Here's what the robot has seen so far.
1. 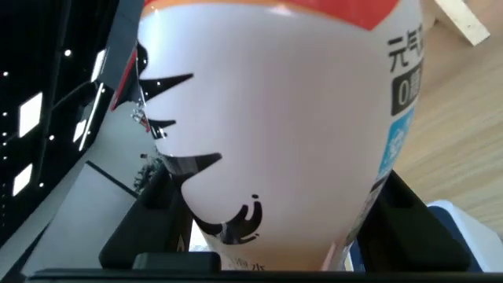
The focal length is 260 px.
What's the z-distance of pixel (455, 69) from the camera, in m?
I'd say 0.33 metres.
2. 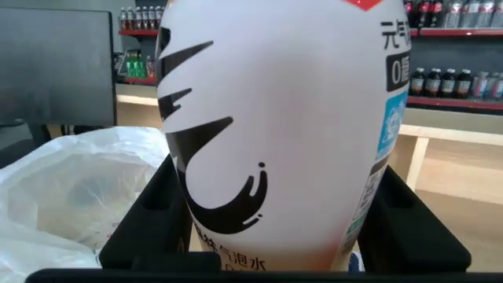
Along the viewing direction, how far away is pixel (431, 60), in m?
Approximately 1.59 metres.
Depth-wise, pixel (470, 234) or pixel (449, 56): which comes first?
Pixel (470, 234) sits closer.
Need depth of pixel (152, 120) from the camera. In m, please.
0.77 metres from the camera.
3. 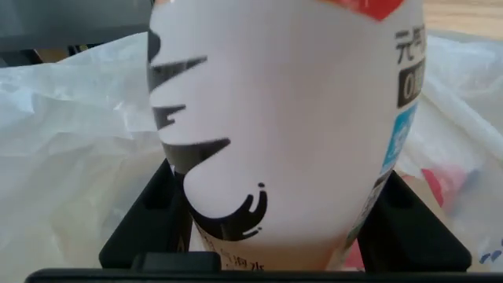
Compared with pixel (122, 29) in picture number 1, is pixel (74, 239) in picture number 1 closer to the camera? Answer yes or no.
Yes.
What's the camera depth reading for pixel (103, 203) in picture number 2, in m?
The camera is 0.50 metres from pixel (103, 203) in picture number 2.
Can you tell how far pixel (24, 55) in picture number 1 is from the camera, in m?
Its depth is about 2.83 metres.
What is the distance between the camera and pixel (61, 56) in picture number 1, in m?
Roughly 3.33 metres from the viewpoint.
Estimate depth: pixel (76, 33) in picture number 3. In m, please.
That's 0.28 metres.
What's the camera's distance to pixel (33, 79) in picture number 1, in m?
Approximately 3.09 metres.
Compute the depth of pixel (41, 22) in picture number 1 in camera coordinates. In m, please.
The camera is 2.84 metres from pixel (41, 22) in picture number 1.
